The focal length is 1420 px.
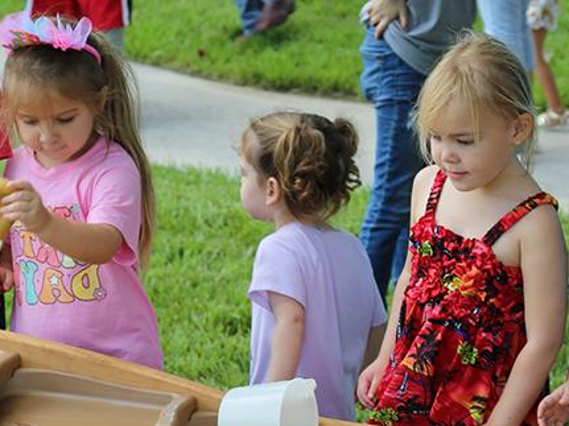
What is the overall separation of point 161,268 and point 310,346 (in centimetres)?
214

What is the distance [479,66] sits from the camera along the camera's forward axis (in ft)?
8.85

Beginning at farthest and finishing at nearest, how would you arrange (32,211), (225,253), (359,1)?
(359,1)
(225,253)
(32,211)

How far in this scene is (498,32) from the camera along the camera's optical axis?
596 centimetres

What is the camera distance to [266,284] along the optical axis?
2927 millimetres

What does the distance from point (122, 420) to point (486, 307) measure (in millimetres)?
730

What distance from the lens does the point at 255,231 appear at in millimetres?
5484

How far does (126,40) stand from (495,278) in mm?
5992

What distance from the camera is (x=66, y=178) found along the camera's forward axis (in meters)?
3.09

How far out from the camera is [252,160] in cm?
301

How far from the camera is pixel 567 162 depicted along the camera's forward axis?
6.32 metres

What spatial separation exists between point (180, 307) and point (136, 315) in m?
1.57

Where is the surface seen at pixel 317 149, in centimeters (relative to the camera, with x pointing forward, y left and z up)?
(298, -7, 13)

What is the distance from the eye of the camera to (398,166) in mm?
4227

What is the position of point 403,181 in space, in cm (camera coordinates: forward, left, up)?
(424, -36, 9)

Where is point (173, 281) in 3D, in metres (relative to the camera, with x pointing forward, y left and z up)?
(4.96, 0.39, -0.24)

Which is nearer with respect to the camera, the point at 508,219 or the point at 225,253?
the point at 508,219

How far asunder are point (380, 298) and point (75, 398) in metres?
0.77

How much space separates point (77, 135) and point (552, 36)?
5877 millimetres

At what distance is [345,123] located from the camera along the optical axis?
121 inches

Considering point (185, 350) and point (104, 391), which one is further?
point (185, 350)

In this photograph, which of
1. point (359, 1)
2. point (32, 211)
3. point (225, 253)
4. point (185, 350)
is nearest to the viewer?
point (32, 211)

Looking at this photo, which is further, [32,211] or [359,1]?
[359,1]
